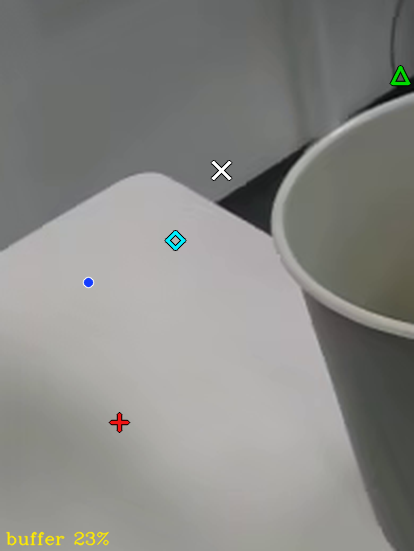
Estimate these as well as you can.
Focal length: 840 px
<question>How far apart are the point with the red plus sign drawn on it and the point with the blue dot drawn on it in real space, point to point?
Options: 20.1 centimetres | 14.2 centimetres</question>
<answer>20.1 centimetres</answer>
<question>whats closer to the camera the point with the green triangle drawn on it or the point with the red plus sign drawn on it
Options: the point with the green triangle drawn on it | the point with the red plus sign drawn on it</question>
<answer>the point with the red plus sign drawn on it</answer>
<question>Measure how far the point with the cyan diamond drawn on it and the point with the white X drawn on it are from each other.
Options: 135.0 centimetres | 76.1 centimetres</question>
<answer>135.0 centimetres</answer>
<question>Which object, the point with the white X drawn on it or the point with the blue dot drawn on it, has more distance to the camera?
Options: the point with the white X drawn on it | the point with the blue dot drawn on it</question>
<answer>the point with the white X drawn on it</answer>
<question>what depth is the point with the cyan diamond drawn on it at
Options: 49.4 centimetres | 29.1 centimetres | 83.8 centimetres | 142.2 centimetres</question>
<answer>83.8 centimetres</answer>
